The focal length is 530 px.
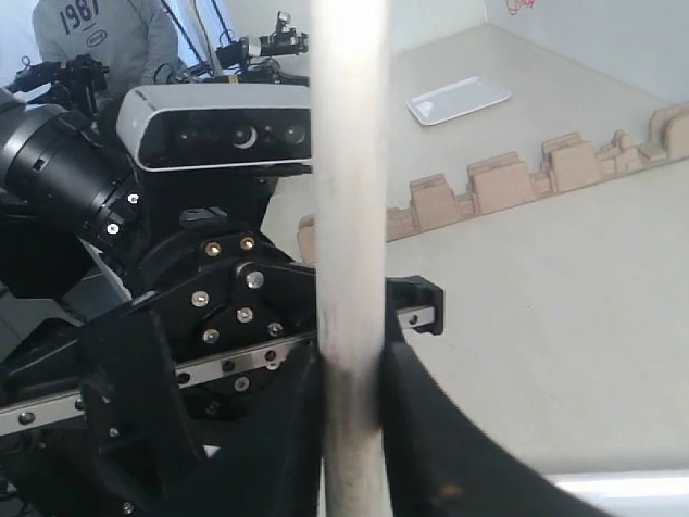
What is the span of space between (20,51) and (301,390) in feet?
8.76

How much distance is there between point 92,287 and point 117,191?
1949 mm

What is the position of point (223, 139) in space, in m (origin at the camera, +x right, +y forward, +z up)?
(-0.045, 0.196, 0.044)

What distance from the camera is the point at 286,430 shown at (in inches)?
3.26

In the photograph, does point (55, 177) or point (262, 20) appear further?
point (262, 20)

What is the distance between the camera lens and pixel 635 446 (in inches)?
15.26

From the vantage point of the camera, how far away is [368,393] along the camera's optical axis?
0.11 meters

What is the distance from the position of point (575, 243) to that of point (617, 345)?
0.574ft

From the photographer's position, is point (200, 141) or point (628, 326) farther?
point (628, 326)

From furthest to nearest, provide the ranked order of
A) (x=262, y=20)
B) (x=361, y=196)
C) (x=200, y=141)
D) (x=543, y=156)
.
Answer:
(x=262, y=20)
(x=543, y=156)
(x=200, y=141)
(x=361, y=196)

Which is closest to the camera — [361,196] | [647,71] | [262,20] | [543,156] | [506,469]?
[506,469]

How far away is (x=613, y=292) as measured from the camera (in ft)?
1.73

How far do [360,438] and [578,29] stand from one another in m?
1.21

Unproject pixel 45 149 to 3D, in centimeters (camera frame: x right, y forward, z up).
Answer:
(-15.3, 27.3, 5.6)

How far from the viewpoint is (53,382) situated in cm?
18.2

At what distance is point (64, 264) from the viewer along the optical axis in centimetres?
195.3

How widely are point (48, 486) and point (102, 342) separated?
341mm

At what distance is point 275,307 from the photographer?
0.670 feet

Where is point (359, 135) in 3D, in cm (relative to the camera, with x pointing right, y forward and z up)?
(0.2, 8.9, 2.1)

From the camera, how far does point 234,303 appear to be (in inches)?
7.76

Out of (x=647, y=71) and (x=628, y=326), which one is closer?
(x=628, y=326)

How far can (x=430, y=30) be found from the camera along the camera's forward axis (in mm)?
1905

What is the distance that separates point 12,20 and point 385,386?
8.683 ft
